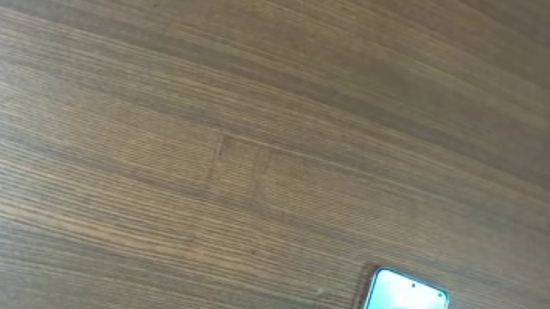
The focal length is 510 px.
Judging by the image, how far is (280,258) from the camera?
0.370 meters

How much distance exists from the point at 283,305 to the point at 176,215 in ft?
0.339

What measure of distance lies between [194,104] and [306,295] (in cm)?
16.4

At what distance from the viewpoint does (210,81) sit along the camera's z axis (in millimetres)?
377

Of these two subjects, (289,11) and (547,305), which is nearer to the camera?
(289,11)

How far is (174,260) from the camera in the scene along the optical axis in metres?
0.344

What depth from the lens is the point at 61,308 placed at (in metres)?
0.314

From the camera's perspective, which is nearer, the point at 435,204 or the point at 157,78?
the point at 157,78

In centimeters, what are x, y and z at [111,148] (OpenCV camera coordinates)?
(-11.3, -0.4, 34.4)

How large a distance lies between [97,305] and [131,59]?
171 mm

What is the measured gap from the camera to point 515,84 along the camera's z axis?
0.477m

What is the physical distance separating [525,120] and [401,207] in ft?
0.521

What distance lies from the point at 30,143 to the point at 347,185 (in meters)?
0.232

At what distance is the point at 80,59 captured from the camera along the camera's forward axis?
0.347 metres

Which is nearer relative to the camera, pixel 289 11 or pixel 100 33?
pixel 100 33

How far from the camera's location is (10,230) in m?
0.312

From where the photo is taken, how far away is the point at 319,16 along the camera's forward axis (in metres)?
0.418

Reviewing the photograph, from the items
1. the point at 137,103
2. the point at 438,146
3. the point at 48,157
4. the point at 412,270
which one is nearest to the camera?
the point at 48,157

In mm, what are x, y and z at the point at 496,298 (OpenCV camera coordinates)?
(190, 124, 430)

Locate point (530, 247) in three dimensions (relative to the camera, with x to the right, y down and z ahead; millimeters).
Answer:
(228, 83, 451)

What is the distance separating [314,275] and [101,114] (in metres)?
0.194

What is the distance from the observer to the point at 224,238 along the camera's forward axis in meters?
0.359

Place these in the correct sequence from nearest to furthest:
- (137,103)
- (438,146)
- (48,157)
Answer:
1. (48,157)
2. (137,103)
3. (438,146)
